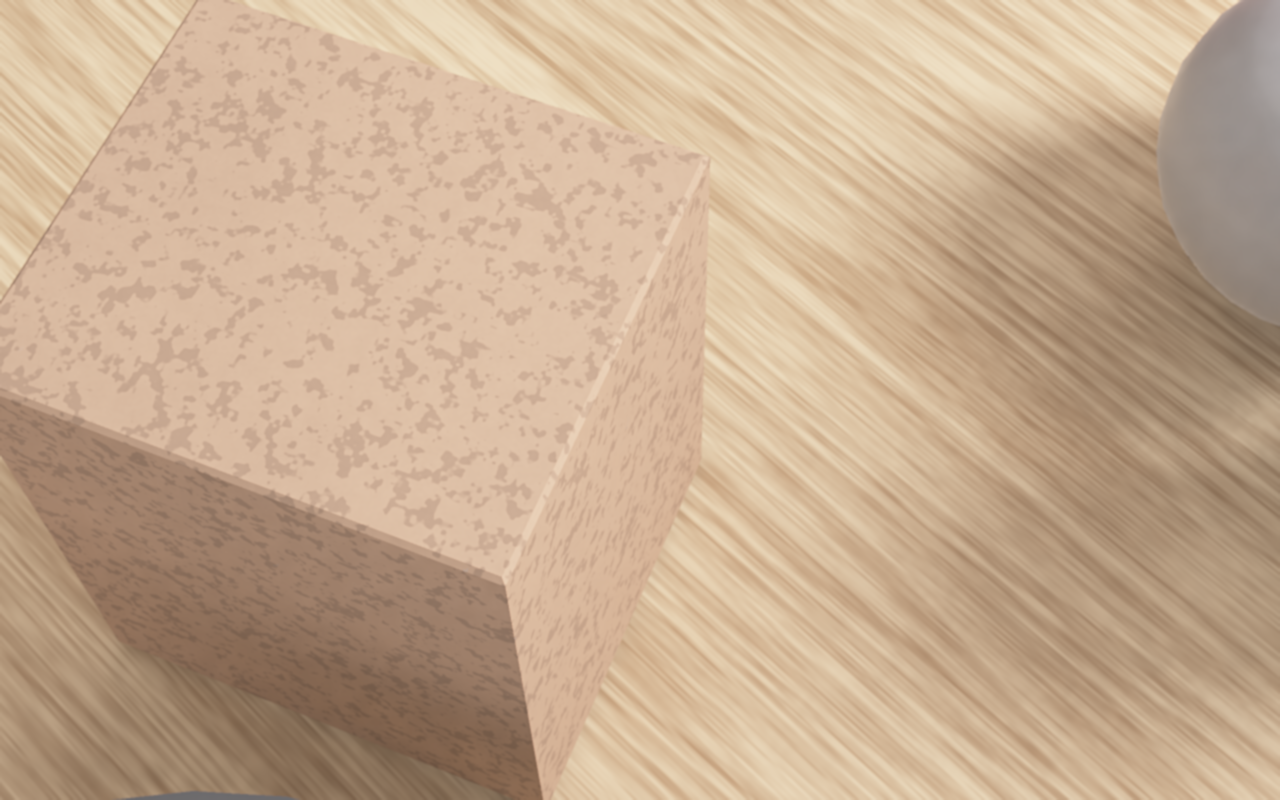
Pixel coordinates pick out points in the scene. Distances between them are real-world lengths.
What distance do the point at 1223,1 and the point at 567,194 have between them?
198 mm

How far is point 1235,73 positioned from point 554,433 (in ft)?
0.49

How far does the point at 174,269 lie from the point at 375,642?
6.2 cm

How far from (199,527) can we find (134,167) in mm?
52

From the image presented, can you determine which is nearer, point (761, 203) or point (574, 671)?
point (574, 671)

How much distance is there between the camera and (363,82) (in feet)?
0.97

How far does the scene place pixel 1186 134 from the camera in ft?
1.16

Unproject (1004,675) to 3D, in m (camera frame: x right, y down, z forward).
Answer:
(0.063, 0.048, 0.352)

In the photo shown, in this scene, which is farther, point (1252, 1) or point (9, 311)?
point (1252, 1)

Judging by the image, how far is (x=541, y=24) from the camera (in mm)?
422

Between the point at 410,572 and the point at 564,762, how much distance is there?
0.09 m

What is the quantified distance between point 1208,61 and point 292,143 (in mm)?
163

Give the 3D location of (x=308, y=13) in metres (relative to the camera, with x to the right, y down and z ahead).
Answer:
(-0.069, -0.081, 0.424)

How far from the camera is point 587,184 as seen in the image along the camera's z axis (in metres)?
0.29

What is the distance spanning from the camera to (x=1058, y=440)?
0.37m

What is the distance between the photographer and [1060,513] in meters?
0.37

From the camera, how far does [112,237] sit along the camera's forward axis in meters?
0.28

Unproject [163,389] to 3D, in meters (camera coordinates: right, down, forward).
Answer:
(-0.064, -0.001, 0.271)

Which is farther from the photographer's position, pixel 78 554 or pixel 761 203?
pixel 761 203

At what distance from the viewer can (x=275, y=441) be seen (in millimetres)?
267

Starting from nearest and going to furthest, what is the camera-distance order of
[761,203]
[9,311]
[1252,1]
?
[9,311], [1252,1], [761,203]

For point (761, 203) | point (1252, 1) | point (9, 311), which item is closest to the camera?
point (9, 311)

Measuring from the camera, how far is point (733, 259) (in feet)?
1.29
